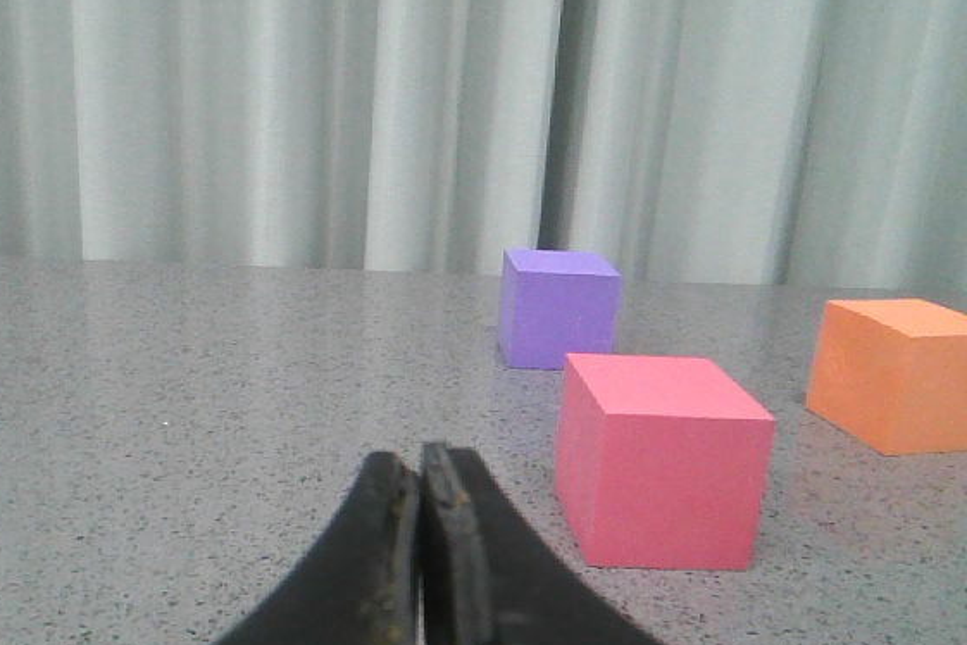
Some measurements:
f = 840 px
far object the purple cube @ column 559, row 295 vs the orange block @ column 888, row 378: the purple cube
the red-pink block @ column 662, row 438 distance from viewpoint: 29.4 cm
breadth of the purple cube @ column 559, row 295: 6.9 cm
the red-pink block @ column 662, row 438 measured width: 8.1 cm
